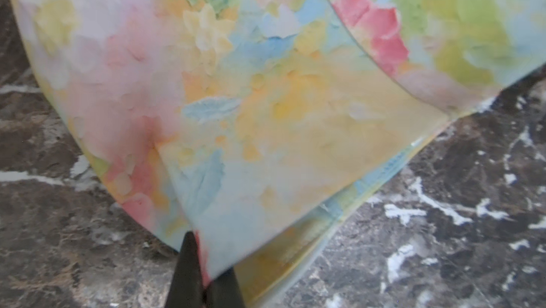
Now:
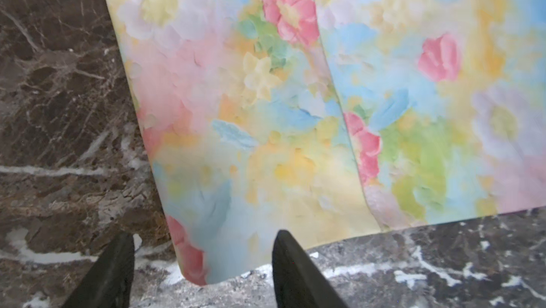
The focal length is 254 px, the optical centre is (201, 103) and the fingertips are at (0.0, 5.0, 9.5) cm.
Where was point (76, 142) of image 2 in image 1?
[18, 58]
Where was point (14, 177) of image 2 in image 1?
out of view
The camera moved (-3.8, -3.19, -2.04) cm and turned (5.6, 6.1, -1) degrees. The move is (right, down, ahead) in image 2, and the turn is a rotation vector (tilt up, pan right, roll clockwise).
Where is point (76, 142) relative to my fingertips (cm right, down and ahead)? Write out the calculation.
In image 1: (18, 58)
Lens distortion: small
Corrected for the turn = (18, 58) rotated by (-5.6, -6.1, 1) degrees = (-23, 77)
Shift in x = -23 − 76 = -99 px
Pixels from centre = -23 − 201 = -224 px
Depth = (focal length × move right − pixels from centre × move ahead) / shift = (254 × (-3.8) − (-224) × (-2.04)) / (-99) = (-965.2 − 456.96) / (-99) = -1422.16 / (-99) = 14.4 cm
Right of the camera = (x − centre x) × depth / focal length = (76 − 201) × 14.4 / 254 = -7.1 cm
Down from the camera = (y − centre y) × depth / focal length = (142 − 103) × 14.4 / 254 = 2.2 cm
From the fingertips = (right, down, depth) − fingertips = (-7.1, 2.2, 14.4) − (0.0, 5.0, 9.5) = (-7.1, -2.8, 4.9) cm
Is that point where the fingertips would close? no
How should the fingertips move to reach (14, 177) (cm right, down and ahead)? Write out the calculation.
In image 1: out of view, so can't triangulate
Estimated depth ≈ 13.9 cm
Right of the camera ≈ -10.2 cm
Down from the camera ≈ 3.8 cm
From the fingertips = (right, down, depth) − fingertips = (-10.2, 3.8, 13.9) − (0.0, 5.0, 9.5) = (-10.2, -1.2, 4.4) cm
Is that point where the fingertips would close? no
